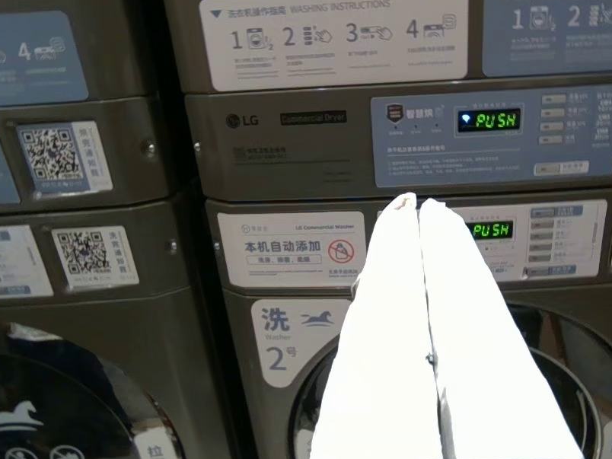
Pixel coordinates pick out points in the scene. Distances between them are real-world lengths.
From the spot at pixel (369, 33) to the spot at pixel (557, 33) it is 20 centimeters.
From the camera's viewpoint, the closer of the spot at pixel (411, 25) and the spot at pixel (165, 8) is the spot at pixel (411, 25).
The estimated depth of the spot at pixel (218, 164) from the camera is 63 centimeters.
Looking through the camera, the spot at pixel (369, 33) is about 54 centimeters away.
